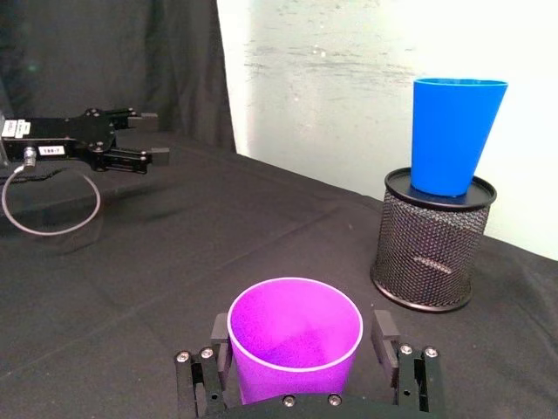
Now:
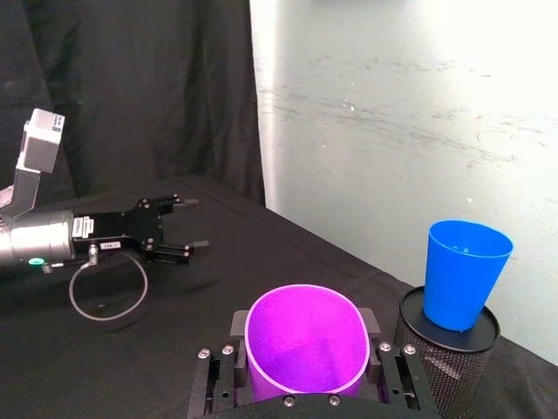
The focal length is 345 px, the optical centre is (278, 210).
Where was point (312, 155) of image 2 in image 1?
[284, 111]
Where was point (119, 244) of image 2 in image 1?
[62, 150]
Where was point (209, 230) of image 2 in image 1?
[175, 171]
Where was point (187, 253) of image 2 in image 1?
[143, 157]
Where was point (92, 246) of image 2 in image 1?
[29, 149]
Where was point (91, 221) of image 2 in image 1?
[28, 124]
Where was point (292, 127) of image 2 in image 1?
[262, 83]
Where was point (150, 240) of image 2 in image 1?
[99, 143]
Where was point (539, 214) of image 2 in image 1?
[516, 138]
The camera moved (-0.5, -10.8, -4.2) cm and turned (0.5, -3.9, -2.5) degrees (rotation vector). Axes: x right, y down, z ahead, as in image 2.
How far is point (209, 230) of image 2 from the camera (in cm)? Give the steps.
Match in image 1: (175, 171)
Lens distortion: small
Corrected for the turn = (175, 171) rotated by (-0.5, 3.9, 2.5) degrees = (202, 171)
Disparity in y = 171 − 230 = -59 px
Pixels from centre = 171 − 210 = -39 px
Depth = (focal length × move down − pixels from centre × move ahead) / disparity = (345 × (-10.8) − (-39) × (-4.2)) / (-59) = (-3726 − 163.8) / (-59) = -3889.8 / (-59) = 65.9 cm
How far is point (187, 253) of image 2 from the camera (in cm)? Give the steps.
Match in image 1: (143, 157)
Lens distortion: small
Corrected for the turn = (143, 157) rotated by (-0.5, 3.9, 2.5) degrees = (172, 156)
Disparity in y = 156 − 253 = -97 px
Pixels from centre = 156 − 210 = -54 px
Depth = (focal length × move down − pixels from centre × move ahead) / disparity = (345 × (-10.8) − (-54) × (-4.2)) / (-97) = (-3726 − 226.8) / (-97) = -3952.8 / (-97) = 40.8 cm
